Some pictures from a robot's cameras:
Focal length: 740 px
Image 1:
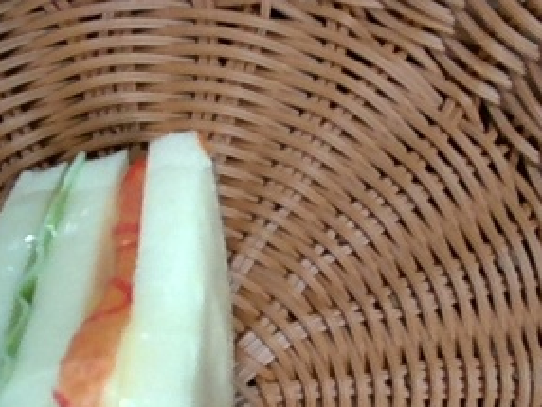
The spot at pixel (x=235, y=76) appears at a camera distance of 189 millimetres.
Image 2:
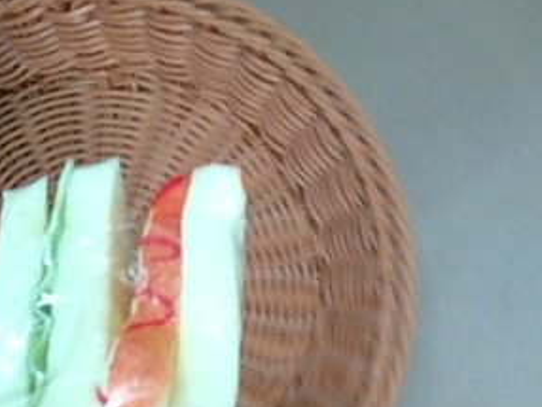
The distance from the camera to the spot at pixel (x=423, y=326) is 385 millimetres.
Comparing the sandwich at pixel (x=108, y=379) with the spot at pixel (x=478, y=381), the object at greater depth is the spot at pixel (x=478, y=381).
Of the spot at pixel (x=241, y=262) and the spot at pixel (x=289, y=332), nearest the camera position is the spot at pixel (x=241, y=262).
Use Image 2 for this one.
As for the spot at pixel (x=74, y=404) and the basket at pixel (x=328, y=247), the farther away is the basket at pixel (x=328, y=247).
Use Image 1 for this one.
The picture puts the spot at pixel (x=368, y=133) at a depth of 194 millimetres.
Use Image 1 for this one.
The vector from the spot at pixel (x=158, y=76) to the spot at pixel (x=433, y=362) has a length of 103 millimetres.
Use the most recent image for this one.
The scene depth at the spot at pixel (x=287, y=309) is 370 millimetres.
